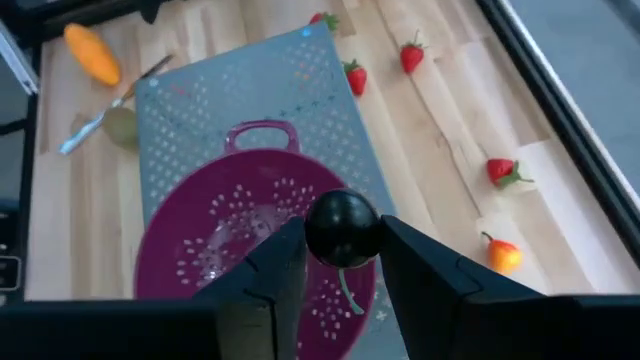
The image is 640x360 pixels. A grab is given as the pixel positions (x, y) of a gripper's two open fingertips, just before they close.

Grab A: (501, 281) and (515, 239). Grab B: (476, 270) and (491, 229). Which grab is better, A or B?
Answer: A

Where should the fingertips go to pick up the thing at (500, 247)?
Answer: [[488, 230], [510, 280]]

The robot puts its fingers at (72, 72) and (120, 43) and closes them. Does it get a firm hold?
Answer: Yes

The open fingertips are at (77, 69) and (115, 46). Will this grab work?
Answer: Yes

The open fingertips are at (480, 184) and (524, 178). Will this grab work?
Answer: Yes

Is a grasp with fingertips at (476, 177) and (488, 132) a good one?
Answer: No

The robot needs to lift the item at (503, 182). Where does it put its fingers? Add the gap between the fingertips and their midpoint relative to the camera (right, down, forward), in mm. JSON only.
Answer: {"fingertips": [[473, 178], [526, 168]], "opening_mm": 63, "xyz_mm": [218, -7, 390]}

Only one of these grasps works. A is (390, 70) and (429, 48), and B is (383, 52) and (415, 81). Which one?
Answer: A

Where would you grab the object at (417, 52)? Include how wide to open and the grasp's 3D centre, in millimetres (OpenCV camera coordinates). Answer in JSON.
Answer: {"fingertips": [[392, 57], [429, 61]], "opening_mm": 52, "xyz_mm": [131, -170, 461]}

